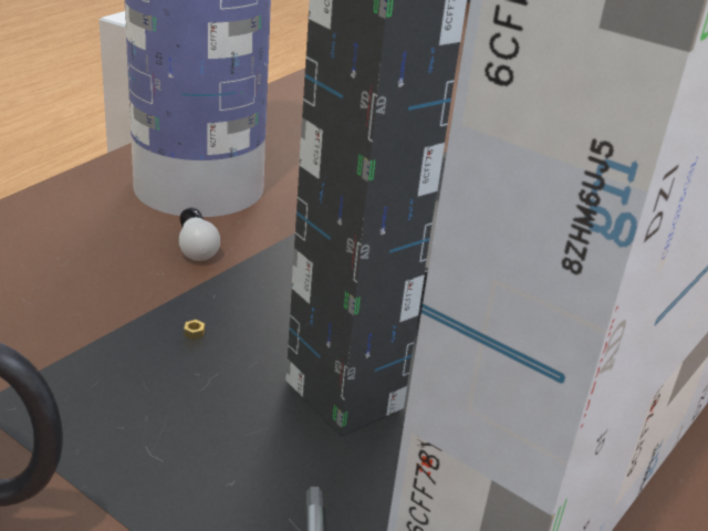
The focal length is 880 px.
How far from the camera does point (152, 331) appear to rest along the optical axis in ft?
1.488

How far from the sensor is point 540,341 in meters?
0.244

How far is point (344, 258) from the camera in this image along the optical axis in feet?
1.176

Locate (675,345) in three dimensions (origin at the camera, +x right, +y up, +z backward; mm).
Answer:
(113, -28, -314)

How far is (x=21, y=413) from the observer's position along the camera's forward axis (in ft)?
1.289

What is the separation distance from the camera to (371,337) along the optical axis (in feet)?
1.241

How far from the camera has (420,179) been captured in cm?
34.9

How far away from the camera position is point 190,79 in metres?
0.513

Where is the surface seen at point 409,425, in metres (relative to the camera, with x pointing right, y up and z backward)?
(0.018, -0.053, -0.291)

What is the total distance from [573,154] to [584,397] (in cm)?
6.9

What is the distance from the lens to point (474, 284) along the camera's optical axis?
252 millimetres

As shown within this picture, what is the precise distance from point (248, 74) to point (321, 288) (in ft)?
0.658

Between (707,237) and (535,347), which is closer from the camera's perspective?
(535,347)

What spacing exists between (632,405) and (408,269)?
4.43 inches

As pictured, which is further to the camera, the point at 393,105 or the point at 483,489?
the point at 393,105

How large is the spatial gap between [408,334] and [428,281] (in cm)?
13.4

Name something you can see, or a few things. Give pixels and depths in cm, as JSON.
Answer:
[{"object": "bulb", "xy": [197, 236], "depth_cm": 50.1}, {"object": "nut", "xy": [194, 330], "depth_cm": 44.9}]
